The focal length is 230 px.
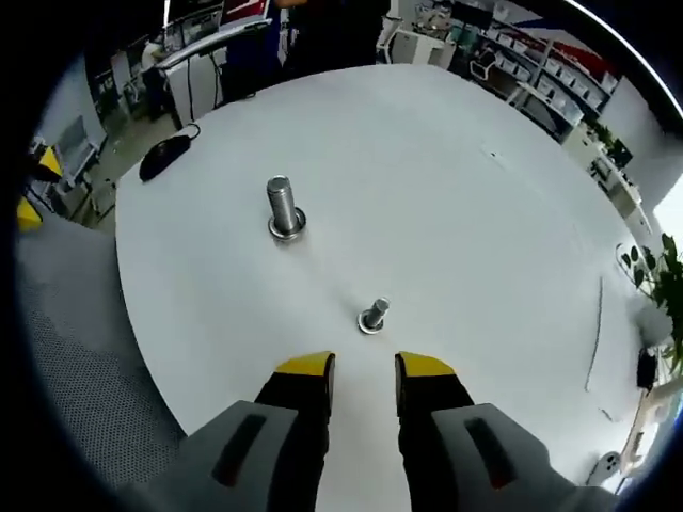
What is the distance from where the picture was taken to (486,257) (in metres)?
0.222

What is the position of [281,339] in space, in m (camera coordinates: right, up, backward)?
(-0.061, -0.068, -0.165)

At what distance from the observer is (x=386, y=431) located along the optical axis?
0.447 ft

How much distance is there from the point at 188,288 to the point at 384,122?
370 mm

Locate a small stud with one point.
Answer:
(372, 316)

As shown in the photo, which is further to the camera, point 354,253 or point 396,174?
point 396,174

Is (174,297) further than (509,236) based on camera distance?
No

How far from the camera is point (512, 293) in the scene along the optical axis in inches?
8.01

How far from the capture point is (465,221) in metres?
0.243

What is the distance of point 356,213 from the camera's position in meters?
0.231

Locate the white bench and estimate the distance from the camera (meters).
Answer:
(470, 245), 0.227 meters

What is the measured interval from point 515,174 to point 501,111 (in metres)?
0.411

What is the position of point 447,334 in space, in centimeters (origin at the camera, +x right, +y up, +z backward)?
(8.0, -7.0, -17.9)

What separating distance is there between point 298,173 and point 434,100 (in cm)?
41.5

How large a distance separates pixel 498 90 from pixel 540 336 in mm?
5028

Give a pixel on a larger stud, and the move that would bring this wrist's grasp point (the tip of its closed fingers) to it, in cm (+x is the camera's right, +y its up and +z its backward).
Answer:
[283, 208], offset (-7.0, 9.3, -4.2)

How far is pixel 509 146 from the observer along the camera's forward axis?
37.4 centimetres

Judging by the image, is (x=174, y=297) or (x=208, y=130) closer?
(x=174, y=297)

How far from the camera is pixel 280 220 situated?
182mm

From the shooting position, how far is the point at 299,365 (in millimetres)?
87
